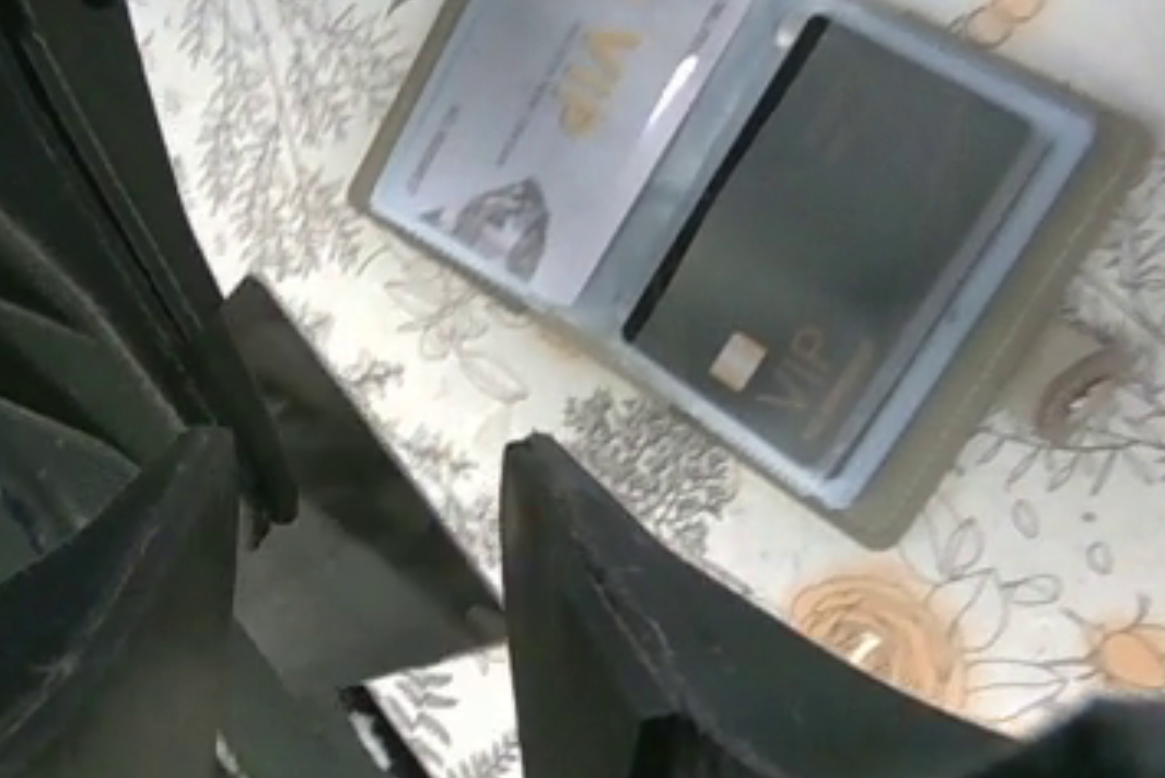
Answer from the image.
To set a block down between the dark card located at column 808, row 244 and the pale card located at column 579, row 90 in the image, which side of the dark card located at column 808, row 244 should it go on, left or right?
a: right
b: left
b

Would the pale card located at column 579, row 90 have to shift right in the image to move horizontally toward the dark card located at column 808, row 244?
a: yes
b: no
a

